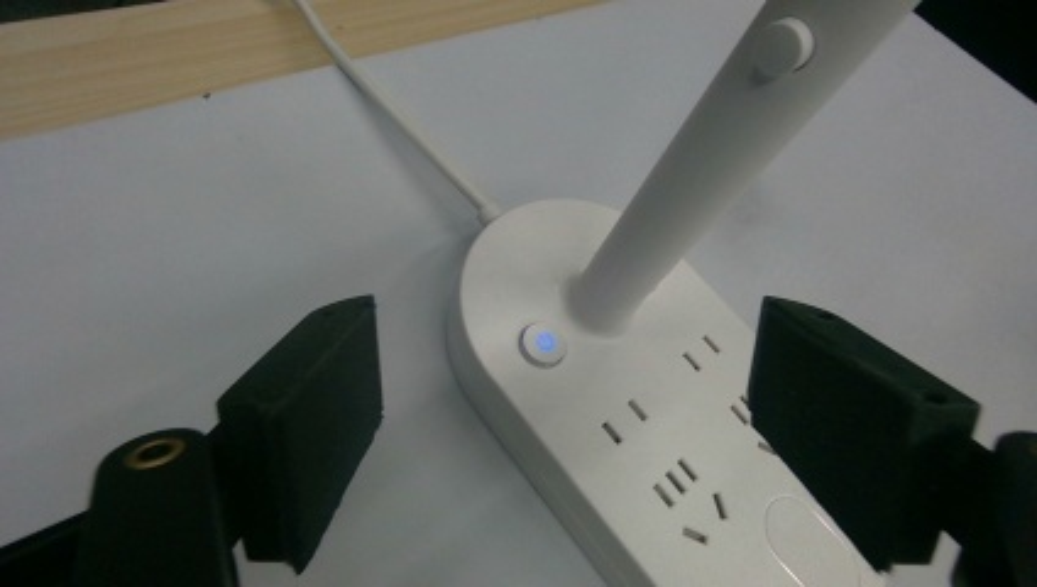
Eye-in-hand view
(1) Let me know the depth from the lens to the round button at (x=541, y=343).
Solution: Roughly 0.176 metres
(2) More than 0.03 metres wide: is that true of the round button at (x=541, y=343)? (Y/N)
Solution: N
